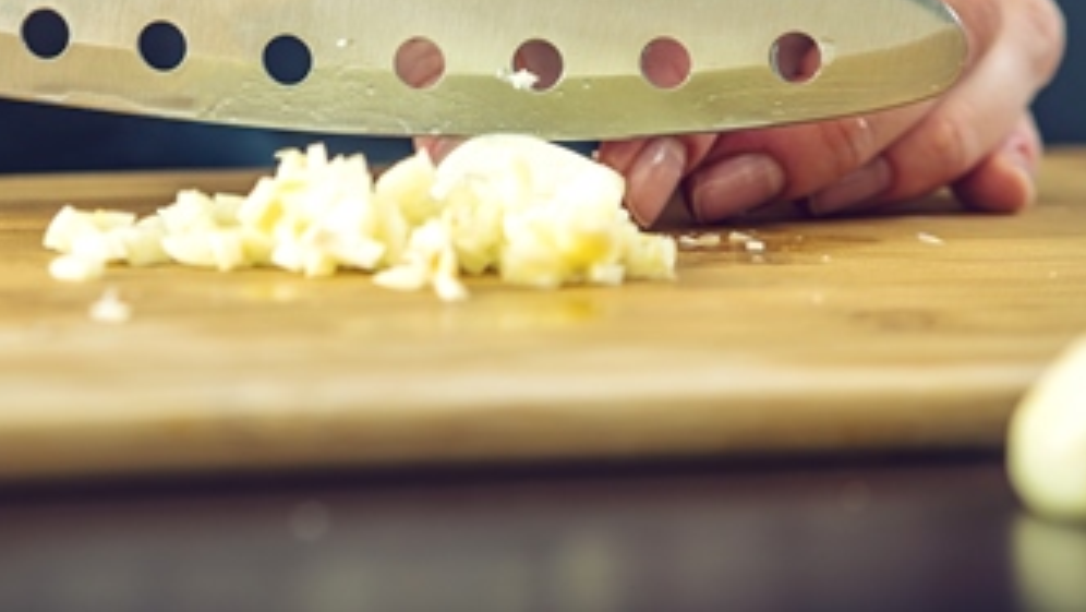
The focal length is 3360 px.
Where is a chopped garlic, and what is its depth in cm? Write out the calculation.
Pixel: (390, 220)
Edge pixels: (44, 240), (672, 240)
Size in the image = 672 - 44 = 628 px
Physical size ≈ 9.9 cm
Distance = focal length · physical size / size in the image = 3360 · 9.9 / 628 = 53.0 cm
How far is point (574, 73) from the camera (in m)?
0.58
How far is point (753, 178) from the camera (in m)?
0.60
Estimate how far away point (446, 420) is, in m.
0.44
